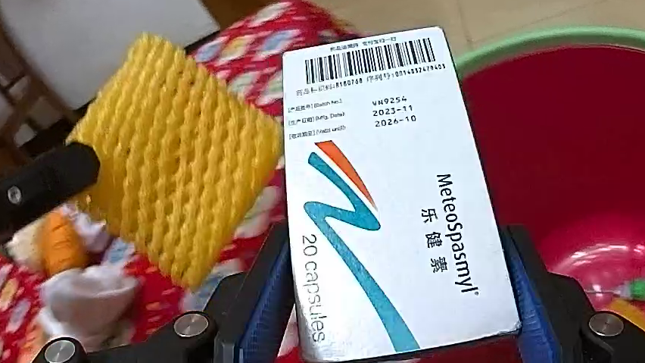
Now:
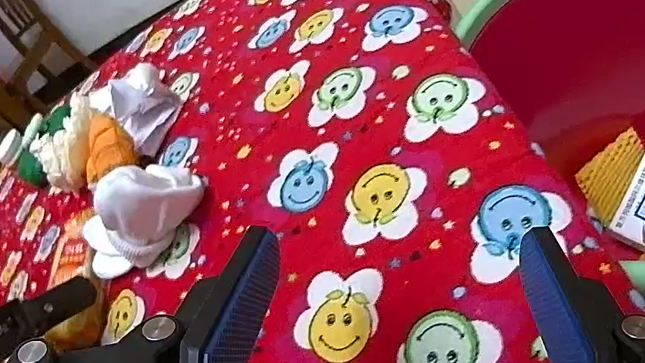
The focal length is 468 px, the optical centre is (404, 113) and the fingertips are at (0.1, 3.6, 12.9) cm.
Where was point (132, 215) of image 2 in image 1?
[72, 313]
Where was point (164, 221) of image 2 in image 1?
[100, 318]
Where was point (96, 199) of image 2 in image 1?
[45, 294]
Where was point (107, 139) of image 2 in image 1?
[61, 235]
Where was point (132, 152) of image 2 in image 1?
[81, 249]
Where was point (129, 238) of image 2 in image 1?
[73, 330]
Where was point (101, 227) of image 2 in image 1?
[51, 317]
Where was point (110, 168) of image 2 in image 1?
[64, 260]
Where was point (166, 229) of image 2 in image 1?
[104, 324]
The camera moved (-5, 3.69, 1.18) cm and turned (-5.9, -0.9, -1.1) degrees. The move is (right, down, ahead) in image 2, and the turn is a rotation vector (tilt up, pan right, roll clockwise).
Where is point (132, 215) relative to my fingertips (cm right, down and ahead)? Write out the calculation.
Match in image 1: (72, 313)
Lens distortion: too large to triangulate
Estimated depth: about 19.1 cm
Right of the camera: about -12.9 cm
Down from the camera: about 4.8 cm
From the fingertips = (right, down, depth) - fingertips = (-12.9, 4.8, 19.1) - (0.1, 3.6, 12.9) = (-13.0, 1.2, 6.2) cm
Would the fingertips close on that exact spot? no
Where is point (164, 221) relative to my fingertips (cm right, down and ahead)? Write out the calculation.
Match in image 1: (100, 318)
Lens distortion: too large to triangulate
Estimated depth: about 20.6 cm
Right of the camera: about -11.9 cm
Down from the camera: about 5.4 cm
From the fingertips = (right, down, depth) - fingertips = (-11.9, 5.4, 20.6) - (0.1, 3.6, 12.9) = (-12.0, 1.8, 7.7) cm
Would the fingertips close on that exact spot? no
